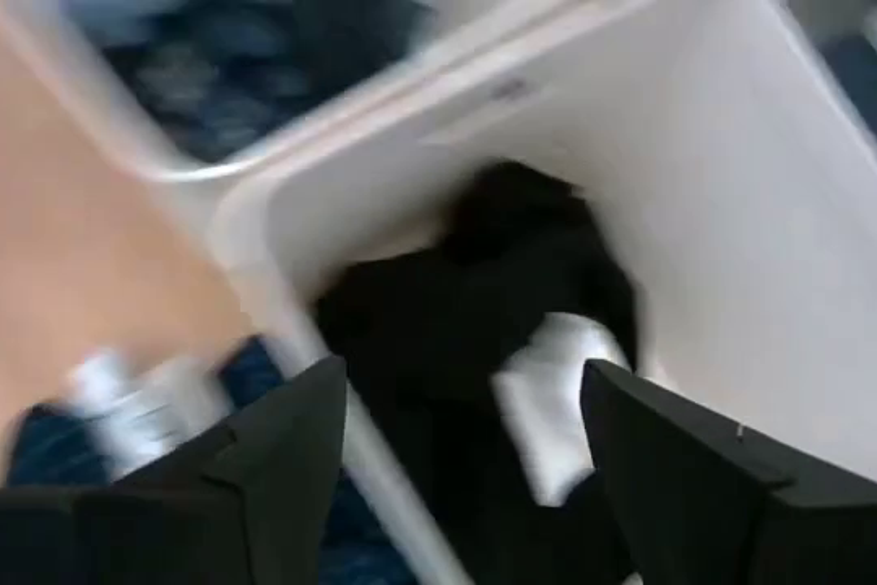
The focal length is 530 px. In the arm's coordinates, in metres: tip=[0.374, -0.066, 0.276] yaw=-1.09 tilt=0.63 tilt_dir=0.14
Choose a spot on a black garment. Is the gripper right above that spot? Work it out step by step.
Black garment: at (455, 309)
Where the gripper would land: (343, 406)
Offset right in the picture ≈ 0.055 m
Offset up in the picture ≈ 0.055 m
Picture right, in the arm's axes = (cos(yaw), sin(yaw)) = (cos(-1.09), sin(-1.09)) = (0.462, -0.887)
Picture up, in the arm's axes = (-sin(yaw), cos(yaw)) = (0.887, 0.462)
Move = offset right × picture right + offset up × picture up = 0.055 × (0.462, -0.887) + 0.055 × (0.887, 0.462) = (0.074, -0.023) m
Goal = tip + move = (0.374, -0.066) + (0.074, -0.023) = (0.448, -0.089) m
Distance to move = √(0.074² + (-0.023)²) = 0.077 m
Lined up (within 0.02 m)? 0.077 ≥ 0.02, so no
